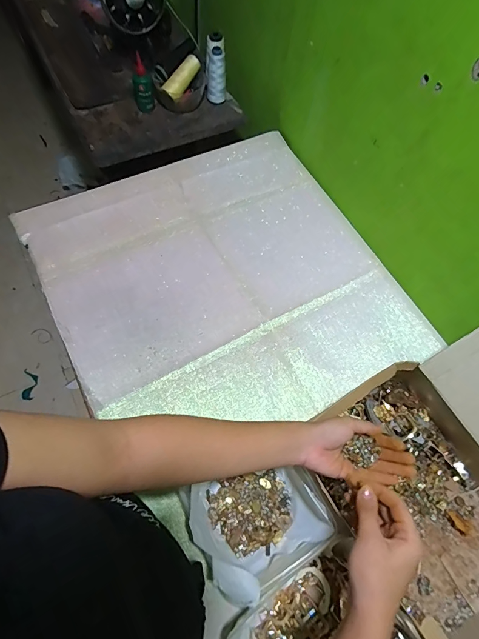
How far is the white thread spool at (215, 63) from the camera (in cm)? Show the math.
Opposite edges: (216, 31), (215, 104)
Physical size ≈ 17.3 cm
Size in pixels = sqrt((216 - 215)^2 + (104 - 31)^2) = 73 px
Focal length ≈ 350 px
Distance = focal length * physical size / size in pixels = 350 * 17.3 / 73 = 82.9 cm
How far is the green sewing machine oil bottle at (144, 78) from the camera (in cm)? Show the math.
Opposite edges: (137, 50), (144, 113)
Physical size ≈ 14.2 cm
Size in pixels = sqrt((144 - 137)^2 + (113 - 50)^2) = 63 px
Distance = focal length * physical size / size in pixels = 350 * 14.2 / 63 = 78.9 cm
